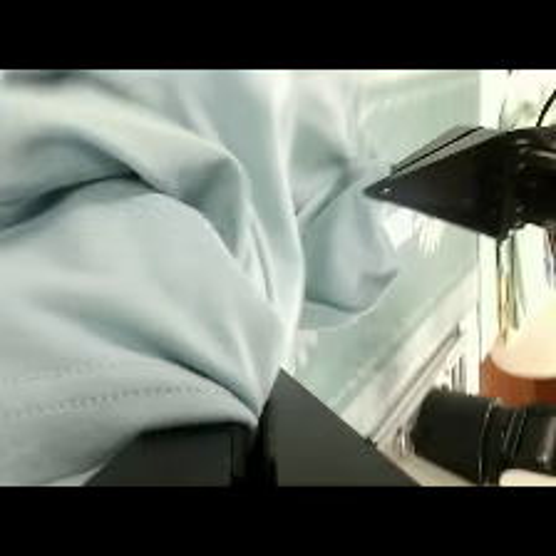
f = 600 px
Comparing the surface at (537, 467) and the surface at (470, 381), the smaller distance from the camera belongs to the surface at (537, 467).
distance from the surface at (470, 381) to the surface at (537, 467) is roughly 276 millimeters
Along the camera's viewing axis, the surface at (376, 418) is 574 millimeters out.
